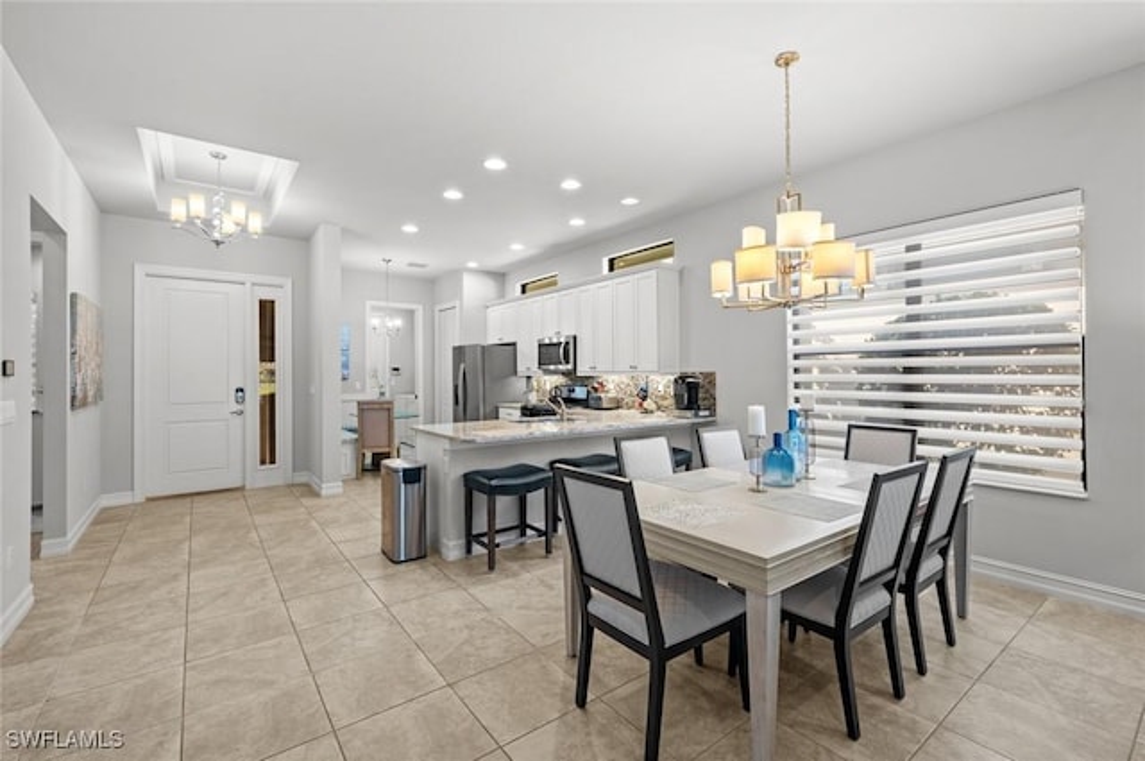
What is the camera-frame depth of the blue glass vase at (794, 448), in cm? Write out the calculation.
Edge pixels: (787, 411), (804, 476)
Actual size parallel to the image plane ≈ 34.7 cm
Size in pixels = √((804 − 787)² + (476 − 411)²) = 67 px
Focal length ≈ 540 px
Depth = focal length × actual size ÷ size in pixels = 540 × 34.7 ÷ 67 = 279.7 cm
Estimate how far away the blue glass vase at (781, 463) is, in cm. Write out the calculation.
Edge pixels: (779, 432), (778, 487)
Actual size parallel to the image plane ≈ 26.5 cm
Size in pixels = √((779 − 778)² + (487 − 432)²) = 55 px
Depth = focal length × actual size ÷ size in pixels = 540 × 26.5 ÷ 55 = 260.2 cm
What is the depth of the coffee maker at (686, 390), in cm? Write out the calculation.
Edge pixels: (686, 374), (686, 410)
Actual size parallel to the image plane ≈ 34.6 cm
Size in pixels = 410 − 374 = 36 px
Depth = focal length × actual size ÷ size in pixels = 540 × 34.6 ÷ 36 = 519.0 cm
